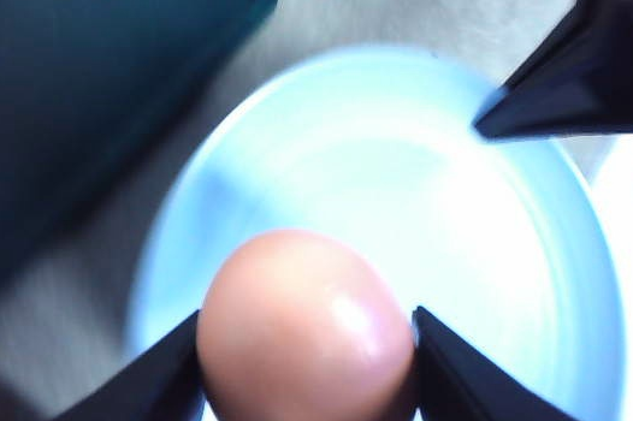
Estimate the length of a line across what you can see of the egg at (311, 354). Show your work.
Physical size ~ 4.1 cm
Opposite edges: (197, 354), (416, 354)
Size in the image = 416 - 197 = 219 px
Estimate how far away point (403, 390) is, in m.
0.099
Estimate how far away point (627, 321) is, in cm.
21.9
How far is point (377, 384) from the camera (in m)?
0.092
